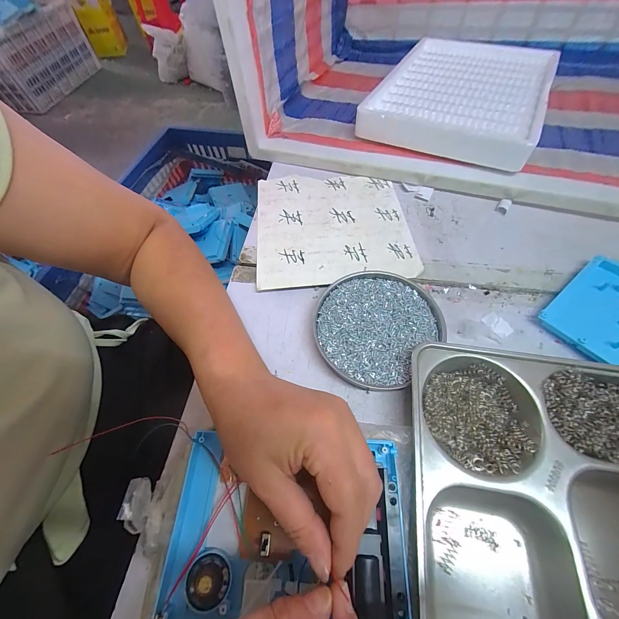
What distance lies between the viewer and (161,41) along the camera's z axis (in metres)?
1.965

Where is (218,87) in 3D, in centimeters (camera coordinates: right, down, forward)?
(-63.1, -153.1, 195.6)

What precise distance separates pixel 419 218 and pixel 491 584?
390mm

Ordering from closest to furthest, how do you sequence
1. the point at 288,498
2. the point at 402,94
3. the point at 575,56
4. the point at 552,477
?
the point at 288,498 → the point at 552,477 → the point at 402,94 → the point at 575,56

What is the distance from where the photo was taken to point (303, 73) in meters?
0.544

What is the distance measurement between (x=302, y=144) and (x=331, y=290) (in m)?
0.302

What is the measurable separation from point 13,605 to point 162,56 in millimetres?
2794

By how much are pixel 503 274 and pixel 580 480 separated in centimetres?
21.8

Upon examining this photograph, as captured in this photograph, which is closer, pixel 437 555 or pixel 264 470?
pixel 264 470

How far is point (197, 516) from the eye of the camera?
212 mm

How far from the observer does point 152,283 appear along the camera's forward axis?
0.905ft

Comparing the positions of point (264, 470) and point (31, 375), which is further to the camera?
point (31, 375)

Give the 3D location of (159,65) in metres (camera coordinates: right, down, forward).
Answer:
(-1.102, -1.798, 2.086)

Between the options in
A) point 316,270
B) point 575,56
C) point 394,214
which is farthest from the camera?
point 575,56

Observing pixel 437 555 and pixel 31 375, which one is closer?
pixel 31 375

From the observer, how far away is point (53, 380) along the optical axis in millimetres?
205

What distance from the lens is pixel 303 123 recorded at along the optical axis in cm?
50.2

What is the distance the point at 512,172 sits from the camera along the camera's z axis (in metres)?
0.397

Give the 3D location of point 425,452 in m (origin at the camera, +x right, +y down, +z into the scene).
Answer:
(0.093, 0.115, 0.229)

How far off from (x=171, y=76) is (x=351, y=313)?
2.759 m

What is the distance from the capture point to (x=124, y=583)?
0.729 feet

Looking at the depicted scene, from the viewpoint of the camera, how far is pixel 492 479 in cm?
22.0

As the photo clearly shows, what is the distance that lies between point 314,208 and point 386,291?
0.180 metres
